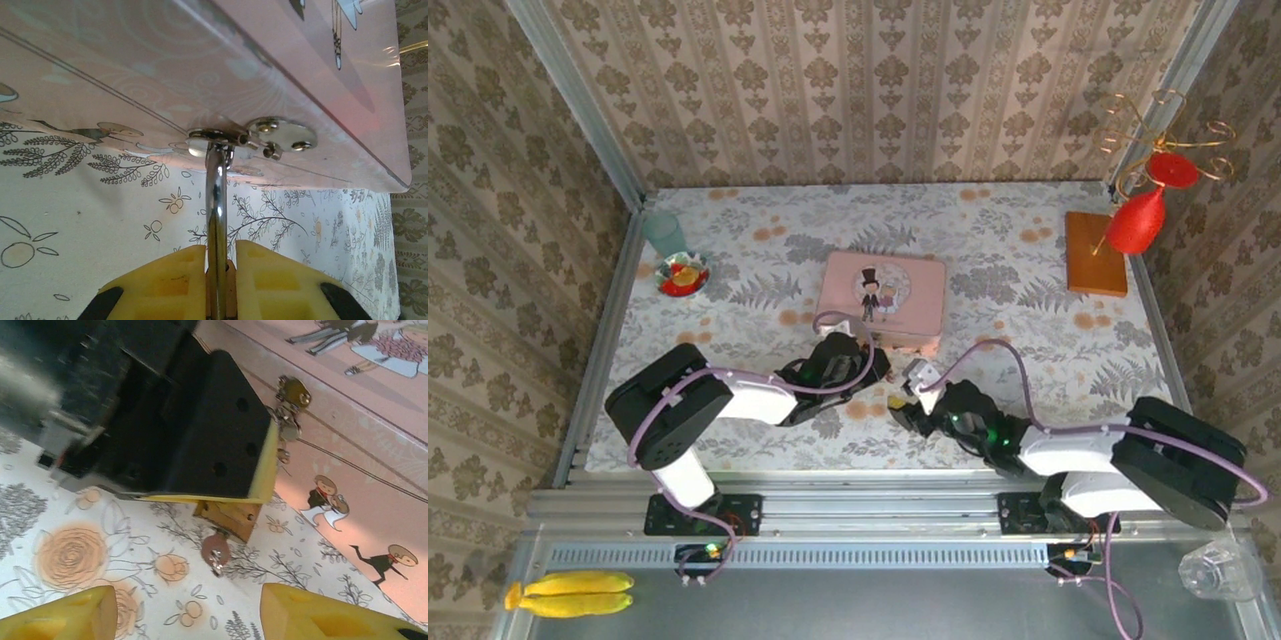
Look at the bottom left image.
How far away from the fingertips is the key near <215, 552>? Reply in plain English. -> From the end effector fingertips to the key near <215, 552> it is 4.8 cm.
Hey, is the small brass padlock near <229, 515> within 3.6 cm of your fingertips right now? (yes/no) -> no
